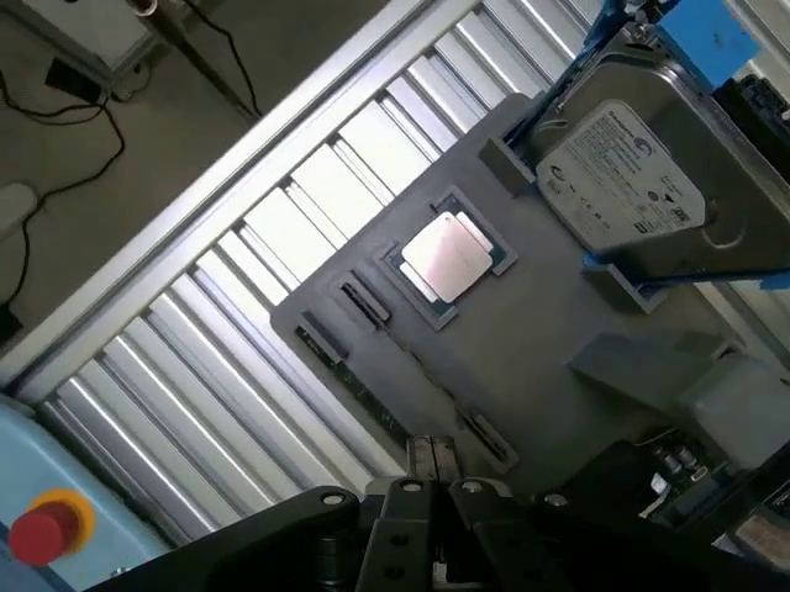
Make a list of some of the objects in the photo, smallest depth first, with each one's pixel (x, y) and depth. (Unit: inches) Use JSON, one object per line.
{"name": "silver hard drive", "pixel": [644, 167], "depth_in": 7.3}
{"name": "red emergency stop button", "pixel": [41, 535], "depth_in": 9.8}
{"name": "silver cpu processor", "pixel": [448, 255], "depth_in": 11.0}
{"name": "gray plastic tray", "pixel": [505, 348], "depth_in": 11.5}
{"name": "black power adapter", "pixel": [61, 75], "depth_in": 44.2}

